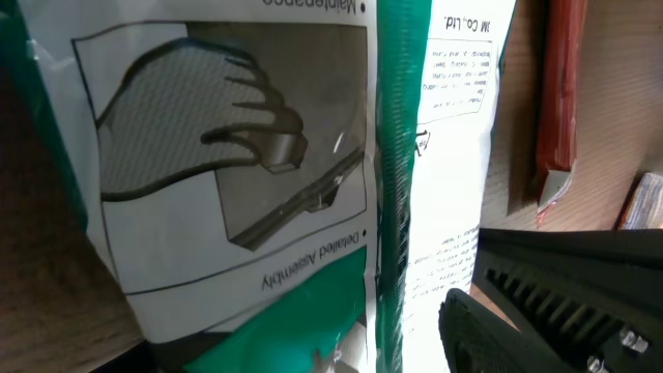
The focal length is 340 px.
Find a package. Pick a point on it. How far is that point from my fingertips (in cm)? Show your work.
Where the fingertips would meet: at (330, 306), depth: about 9.5 cm
Package: at (199, 98), depth: about 5.7 cm
Ahead = object depth - fingertip depth = 5.7 - 9.5 = -3.8 cm
Right of the fingertips: about -2.2 cm
Down from the fingertips: about -4.9 cm
Distance = sqrt(ahead^2 + right^2 + down^2) = sqrt((-3.8)^2 + (-2.2)^2 + (-4.9)^2) = 6.6 cm
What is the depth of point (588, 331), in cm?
12.6
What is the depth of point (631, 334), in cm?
11.3
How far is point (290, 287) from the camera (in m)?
0.074
